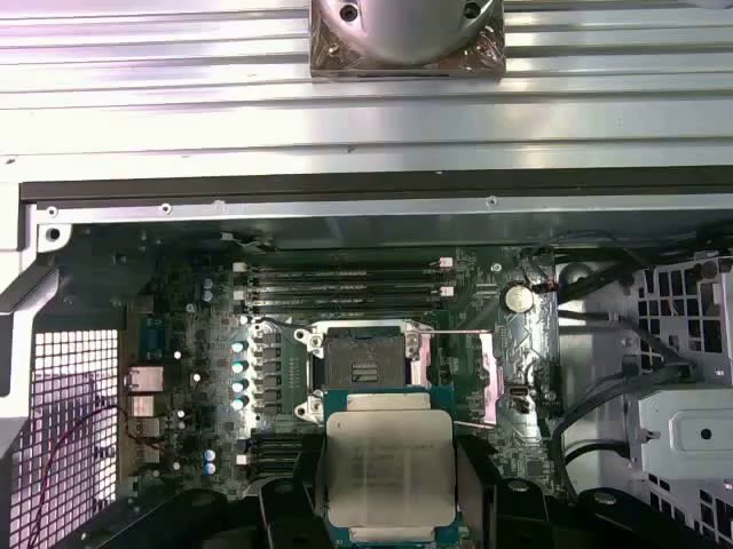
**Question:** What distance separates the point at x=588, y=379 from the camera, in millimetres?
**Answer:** I'd estimate 342 mm.

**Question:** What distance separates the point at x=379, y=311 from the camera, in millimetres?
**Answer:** I'd estimate 335 mm.

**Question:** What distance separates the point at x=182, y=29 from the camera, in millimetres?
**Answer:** I'd estimate 379 mm.

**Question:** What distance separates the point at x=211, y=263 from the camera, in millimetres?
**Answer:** I'd estimate 342 mm.

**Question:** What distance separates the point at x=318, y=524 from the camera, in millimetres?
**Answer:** I'd estimate 94 mm.

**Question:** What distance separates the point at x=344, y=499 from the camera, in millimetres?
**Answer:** I'd estimate 151 mm.

